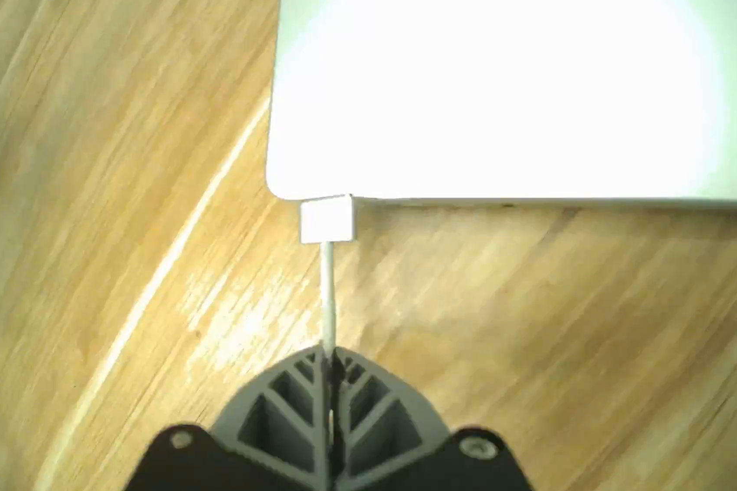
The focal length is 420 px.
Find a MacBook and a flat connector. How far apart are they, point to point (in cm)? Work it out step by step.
MacBook: pixel (529, 58), depth ≈ 10.8 cm
Flat connector: pixel (328, 219), depth ≈ 12.0 cm
Gap across the image ≈ 6.9 cm
Depth gap = 12.0 - 10.8 = 1.2 cm
Distance = sqrt(gap across the image^2 + depth gap^2) = sqrt(6.9^2 + 1.2^2) = 7.0 cm
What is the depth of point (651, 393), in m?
0.103
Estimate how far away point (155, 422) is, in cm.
17.0
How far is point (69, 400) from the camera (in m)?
0.194
